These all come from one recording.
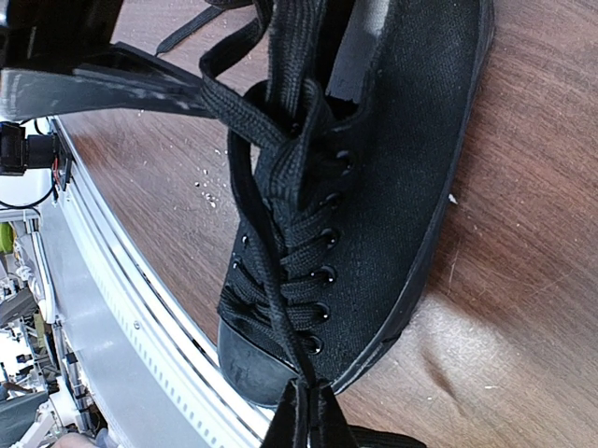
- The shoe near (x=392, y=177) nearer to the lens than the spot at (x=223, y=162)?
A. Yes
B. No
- A
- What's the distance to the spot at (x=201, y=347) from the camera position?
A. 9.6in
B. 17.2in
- A
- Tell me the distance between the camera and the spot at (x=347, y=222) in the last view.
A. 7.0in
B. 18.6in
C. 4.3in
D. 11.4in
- C
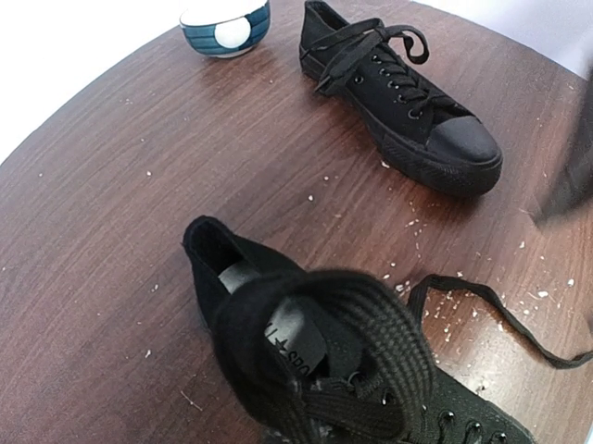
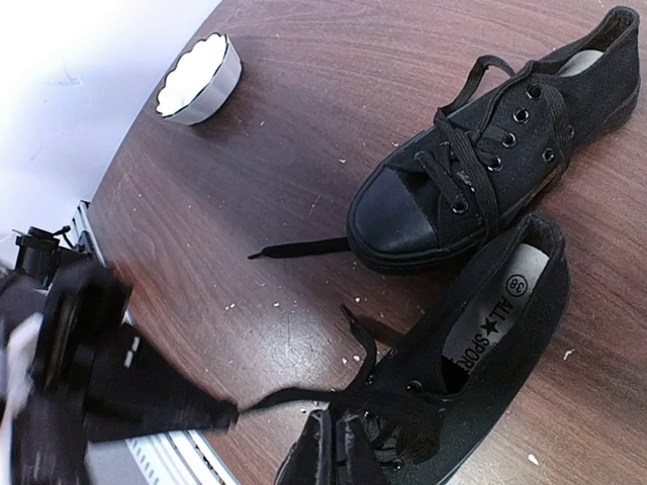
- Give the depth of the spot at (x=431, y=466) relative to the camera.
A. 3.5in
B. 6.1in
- B
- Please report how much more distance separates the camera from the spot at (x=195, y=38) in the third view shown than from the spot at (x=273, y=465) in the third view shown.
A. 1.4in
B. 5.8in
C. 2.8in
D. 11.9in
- D
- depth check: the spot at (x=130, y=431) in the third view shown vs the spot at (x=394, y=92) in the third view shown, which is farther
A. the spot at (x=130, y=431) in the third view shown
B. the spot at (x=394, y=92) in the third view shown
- B
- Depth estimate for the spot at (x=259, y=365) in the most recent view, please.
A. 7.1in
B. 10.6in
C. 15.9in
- B
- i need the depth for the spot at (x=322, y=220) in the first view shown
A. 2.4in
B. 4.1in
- B
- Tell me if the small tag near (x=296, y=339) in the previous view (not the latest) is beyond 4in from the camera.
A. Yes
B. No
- A
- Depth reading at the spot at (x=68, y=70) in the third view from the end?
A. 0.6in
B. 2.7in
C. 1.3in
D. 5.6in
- B
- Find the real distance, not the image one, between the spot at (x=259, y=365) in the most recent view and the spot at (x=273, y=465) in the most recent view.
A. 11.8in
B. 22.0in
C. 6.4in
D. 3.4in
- D
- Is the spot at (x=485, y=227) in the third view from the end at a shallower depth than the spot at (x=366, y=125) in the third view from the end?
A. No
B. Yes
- A
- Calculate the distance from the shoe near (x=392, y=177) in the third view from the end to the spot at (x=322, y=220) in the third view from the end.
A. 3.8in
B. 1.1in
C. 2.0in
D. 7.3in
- B
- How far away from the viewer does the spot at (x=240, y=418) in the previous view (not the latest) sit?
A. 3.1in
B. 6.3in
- B
